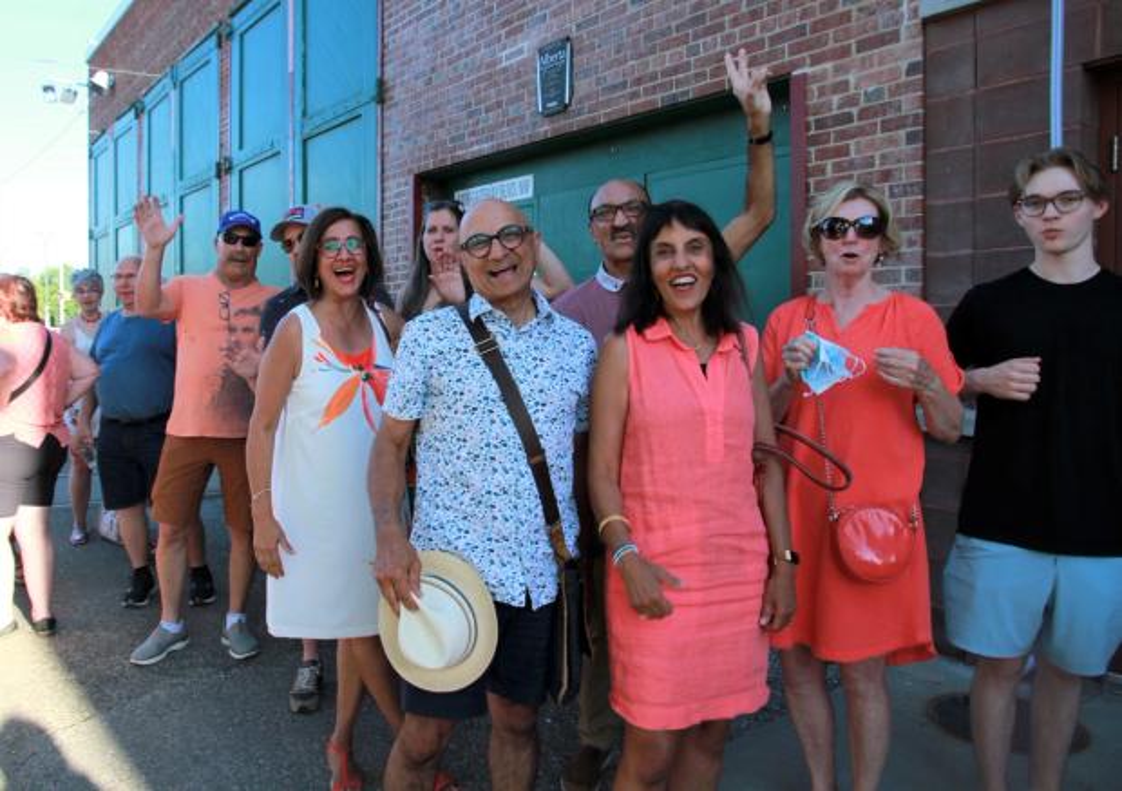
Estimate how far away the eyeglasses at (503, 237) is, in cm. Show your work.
Endpoints: (460, 250), (533, 230)
Real size ≈ 19.7 cm
Size in pixels = sqrt((533 - 460)^2 + (250 - 230)^2) = 76 px
Focal length ≈ 880 px
Depth = focal length * real size / size in pixels = 880 * 19.7 / 76 = 228.1 cm
